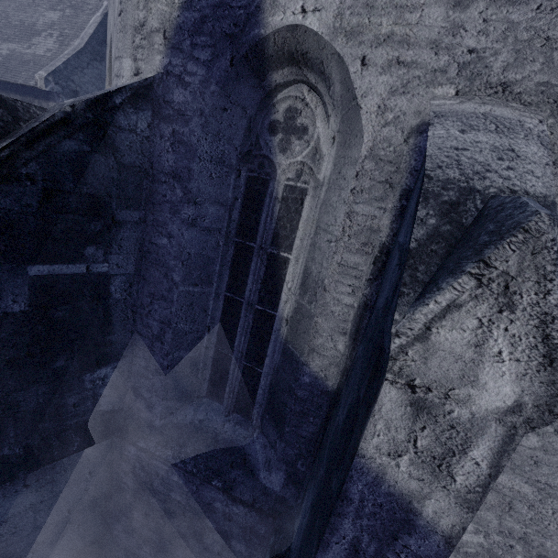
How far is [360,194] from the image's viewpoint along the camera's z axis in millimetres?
2163

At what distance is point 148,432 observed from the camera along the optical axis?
10.8 feet

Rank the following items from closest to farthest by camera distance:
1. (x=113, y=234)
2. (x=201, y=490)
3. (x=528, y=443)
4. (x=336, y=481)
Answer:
(x=336, y=481), (x=528, y=443), (x=113, y=234), (x=201, y=490)

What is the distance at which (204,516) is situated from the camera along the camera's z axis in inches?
123

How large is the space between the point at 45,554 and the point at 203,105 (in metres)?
5.04

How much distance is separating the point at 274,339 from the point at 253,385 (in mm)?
605

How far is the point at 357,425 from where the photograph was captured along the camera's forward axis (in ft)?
4.58

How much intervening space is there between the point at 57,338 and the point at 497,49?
3.91 metres

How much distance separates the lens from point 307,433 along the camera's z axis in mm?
2709

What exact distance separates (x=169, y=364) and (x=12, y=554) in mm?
2504

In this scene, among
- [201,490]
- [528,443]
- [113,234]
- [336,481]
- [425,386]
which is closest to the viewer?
[425,386]

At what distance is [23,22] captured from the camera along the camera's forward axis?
1268 centimetres

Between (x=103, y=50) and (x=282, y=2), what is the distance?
1403 cm

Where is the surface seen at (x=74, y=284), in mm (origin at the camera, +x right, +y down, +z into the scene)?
(-1797, 51, 2589)

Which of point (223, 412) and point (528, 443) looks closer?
point (528, 443)

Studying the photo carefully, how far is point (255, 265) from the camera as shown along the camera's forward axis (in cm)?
285

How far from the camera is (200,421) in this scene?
10.8 feet

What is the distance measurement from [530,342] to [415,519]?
0.90 m

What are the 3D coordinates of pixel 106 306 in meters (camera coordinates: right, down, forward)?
(-1.67, 0.27, 2.85)

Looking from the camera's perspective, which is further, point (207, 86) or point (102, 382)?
point (102, 382)

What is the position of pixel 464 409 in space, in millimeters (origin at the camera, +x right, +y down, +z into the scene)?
(696, 490, 1089)

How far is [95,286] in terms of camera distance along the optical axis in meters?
2.72
